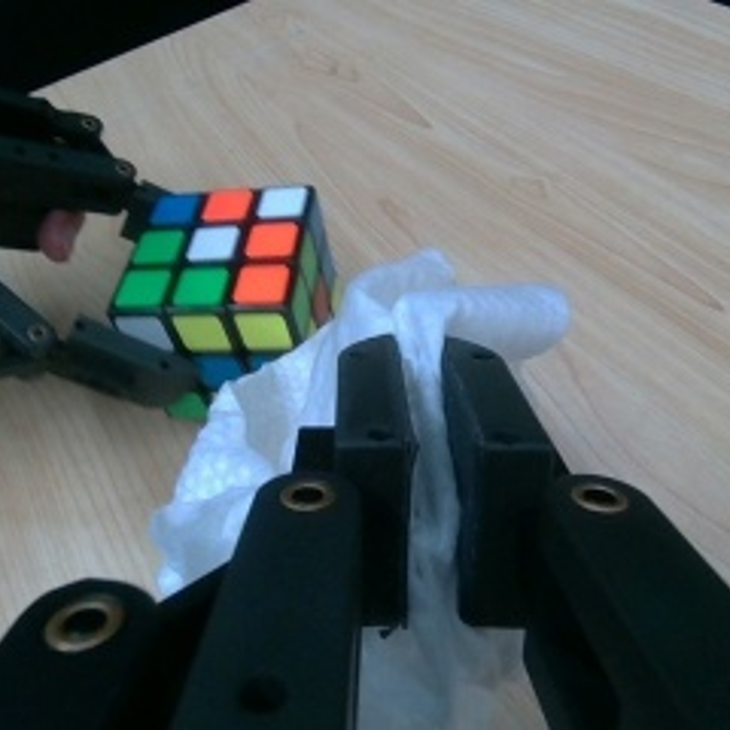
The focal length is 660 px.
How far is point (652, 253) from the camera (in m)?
0.27
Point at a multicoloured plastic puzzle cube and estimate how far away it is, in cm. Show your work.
Location: (226, 284)
Endpoints: (141, 336), (318, 206)
Span in pixels = sqrt((318 - 141)**2 + (336 - 206)**2) = 220 px
Physical span ~ 6.8 cm
Distance = focal length * physical span / span in pixels = 660 * 6.8 / 220 = 20.4 cm
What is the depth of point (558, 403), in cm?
23.1
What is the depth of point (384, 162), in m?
0.34
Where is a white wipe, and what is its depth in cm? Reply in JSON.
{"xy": [436, 667], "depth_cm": 9.0}
